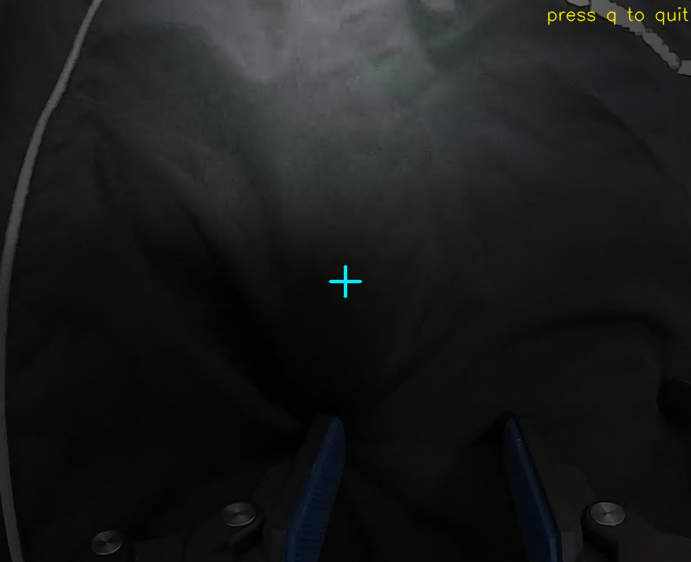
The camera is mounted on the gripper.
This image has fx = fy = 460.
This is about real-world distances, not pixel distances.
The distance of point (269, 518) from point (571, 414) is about 106 millimeters.
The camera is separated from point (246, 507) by 77 millimeters.
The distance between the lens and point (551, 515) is 71 millimeters.
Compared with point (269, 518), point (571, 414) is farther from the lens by 59 millimeters.
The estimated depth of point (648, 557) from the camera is 53 millimeters.
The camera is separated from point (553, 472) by 83 millimeters.
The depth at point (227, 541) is 68 millimeters.
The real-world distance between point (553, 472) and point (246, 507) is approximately 62 millimeters.
